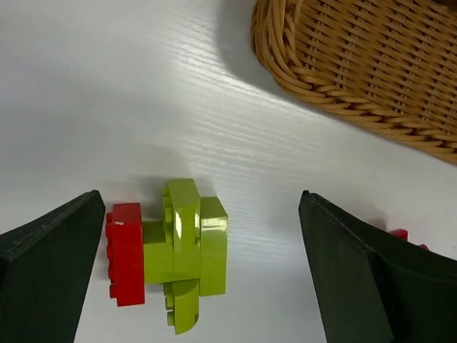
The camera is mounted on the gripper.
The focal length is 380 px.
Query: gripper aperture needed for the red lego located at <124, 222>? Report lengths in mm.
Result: 24
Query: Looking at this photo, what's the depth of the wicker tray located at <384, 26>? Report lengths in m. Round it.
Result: 0.27
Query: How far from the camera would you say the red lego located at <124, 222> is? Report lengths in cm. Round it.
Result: 24
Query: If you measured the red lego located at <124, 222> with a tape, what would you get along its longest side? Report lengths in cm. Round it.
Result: 7
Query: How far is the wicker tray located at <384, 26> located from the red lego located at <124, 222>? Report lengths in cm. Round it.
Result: 22
